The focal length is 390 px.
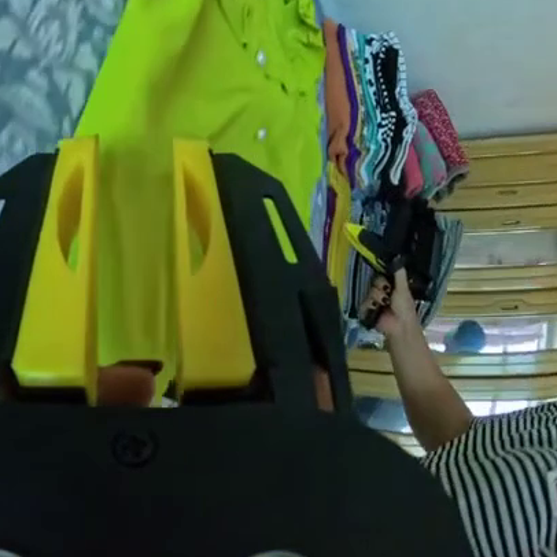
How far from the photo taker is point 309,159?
3.029 ft

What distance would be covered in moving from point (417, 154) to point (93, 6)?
67.30 inches

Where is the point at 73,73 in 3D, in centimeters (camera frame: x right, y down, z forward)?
(-15.2, -15.5, 23.5)

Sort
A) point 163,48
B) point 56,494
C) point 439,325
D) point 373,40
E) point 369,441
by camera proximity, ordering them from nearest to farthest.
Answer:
point 56,494 < point 369,441 < point 163,48 < point 373,40 < point 439,325

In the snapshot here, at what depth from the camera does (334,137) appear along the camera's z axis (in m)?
1.22

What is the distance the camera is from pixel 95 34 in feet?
0.82

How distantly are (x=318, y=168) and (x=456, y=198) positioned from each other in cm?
167.7

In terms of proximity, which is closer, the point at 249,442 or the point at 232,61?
the point at 249,442

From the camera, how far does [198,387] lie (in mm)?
71

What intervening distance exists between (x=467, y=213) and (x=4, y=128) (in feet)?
8.32

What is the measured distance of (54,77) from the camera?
0.713ft

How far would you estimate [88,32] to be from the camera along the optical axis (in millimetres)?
241

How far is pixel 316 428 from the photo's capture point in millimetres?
66

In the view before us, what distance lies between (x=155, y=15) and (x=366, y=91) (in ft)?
3.51

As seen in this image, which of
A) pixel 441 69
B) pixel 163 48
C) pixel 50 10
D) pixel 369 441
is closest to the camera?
pixel 369 441

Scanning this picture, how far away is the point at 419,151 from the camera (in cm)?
171.7

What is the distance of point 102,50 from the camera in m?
0.26

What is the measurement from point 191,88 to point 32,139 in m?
0.24

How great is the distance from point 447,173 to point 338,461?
1907 millimetres

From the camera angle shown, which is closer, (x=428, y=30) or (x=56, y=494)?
(x=56, y=494)

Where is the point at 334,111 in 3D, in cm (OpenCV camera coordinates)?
(20.9, -53.0, 122.4)

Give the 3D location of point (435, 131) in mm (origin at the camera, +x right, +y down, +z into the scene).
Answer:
(787, -628, 1742)

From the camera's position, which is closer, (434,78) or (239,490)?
(239,490)
